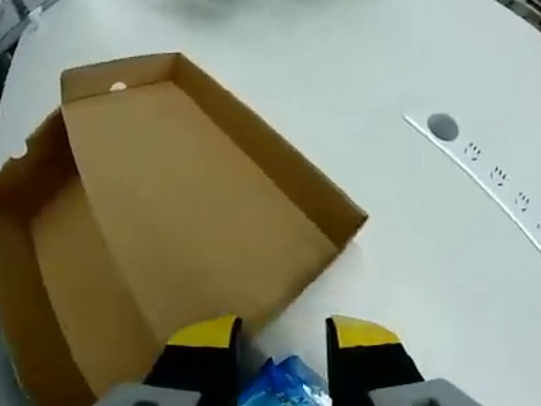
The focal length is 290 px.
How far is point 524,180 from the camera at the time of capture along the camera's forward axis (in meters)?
0.233

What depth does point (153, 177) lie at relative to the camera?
21.9cm

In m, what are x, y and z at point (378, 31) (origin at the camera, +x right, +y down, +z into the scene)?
(0.164, -0.264, 0.360)

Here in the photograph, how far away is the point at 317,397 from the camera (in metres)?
0.179

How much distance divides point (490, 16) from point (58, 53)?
1.040m

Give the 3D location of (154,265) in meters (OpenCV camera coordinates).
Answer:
(-0.074, 0.040, 0.168)

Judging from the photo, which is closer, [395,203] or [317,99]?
[395,203]

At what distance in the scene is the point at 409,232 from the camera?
234 mm

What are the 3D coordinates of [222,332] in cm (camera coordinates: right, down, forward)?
(-1.8, 4.6, 9.4)

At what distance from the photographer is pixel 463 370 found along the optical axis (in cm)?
17.3

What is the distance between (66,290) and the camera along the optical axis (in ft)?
0.807

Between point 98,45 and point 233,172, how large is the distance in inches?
20.19

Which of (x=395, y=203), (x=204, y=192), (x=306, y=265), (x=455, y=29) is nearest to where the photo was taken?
(x=306, y=265)

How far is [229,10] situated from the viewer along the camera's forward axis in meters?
0.432

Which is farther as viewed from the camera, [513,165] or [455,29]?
[455,29]

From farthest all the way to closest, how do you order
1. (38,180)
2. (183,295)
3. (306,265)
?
(38,180), (306,265), (183,295)

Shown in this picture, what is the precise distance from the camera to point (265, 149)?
0.830ft

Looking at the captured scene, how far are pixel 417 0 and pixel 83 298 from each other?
0.718 m

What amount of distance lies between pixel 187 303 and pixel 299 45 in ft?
1.176

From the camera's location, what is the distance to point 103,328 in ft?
0.742

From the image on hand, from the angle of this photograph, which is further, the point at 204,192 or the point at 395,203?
the point at 395,203

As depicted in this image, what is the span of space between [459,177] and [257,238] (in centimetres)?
21.4

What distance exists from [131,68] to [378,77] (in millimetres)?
304
